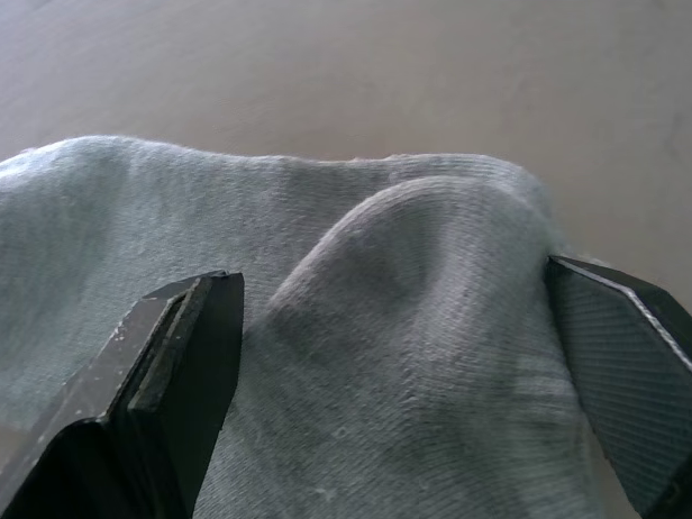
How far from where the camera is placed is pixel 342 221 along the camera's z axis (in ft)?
0.33

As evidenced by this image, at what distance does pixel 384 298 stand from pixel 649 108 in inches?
3.55

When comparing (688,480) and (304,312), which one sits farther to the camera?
(304,312)

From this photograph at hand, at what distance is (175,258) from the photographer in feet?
0.35

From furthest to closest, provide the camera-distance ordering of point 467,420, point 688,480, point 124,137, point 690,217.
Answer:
point 124,137 → point 690,217 → point 467,420 → point 688,480

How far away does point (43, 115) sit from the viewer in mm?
144

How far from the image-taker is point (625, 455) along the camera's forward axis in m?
0.07

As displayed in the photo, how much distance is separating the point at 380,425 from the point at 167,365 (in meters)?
0.04

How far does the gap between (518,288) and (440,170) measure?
3.7 cm

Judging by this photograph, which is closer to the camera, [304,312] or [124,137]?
[304,312]

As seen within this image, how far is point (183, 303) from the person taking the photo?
0.07 meters

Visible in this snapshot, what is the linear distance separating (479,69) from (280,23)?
66 mm

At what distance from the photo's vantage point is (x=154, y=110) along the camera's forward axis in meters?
0.14

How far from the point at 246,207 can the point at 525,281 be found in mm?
67

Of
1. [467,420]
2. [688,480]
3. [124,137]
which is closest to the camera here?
[688,480]

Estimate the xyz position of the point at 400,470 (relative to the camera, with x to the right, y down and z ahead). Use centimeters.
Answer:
(1.0, 3.9, 8.1)

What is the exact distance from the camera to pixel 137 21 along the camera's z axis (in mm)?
153

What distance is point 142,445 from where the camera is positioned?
59mm

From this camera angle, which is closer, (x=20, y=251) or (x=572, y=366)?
(x=572, y=366)

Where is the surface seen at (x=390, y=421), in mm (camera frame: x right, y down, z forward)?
(8, 30, 83)

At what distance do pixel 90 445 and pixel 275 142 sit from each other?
0.294 feet

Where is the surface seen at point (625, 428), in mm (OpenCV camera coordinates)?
(46, 28, 71)

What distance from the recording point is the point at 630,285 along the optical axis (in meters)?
0.07
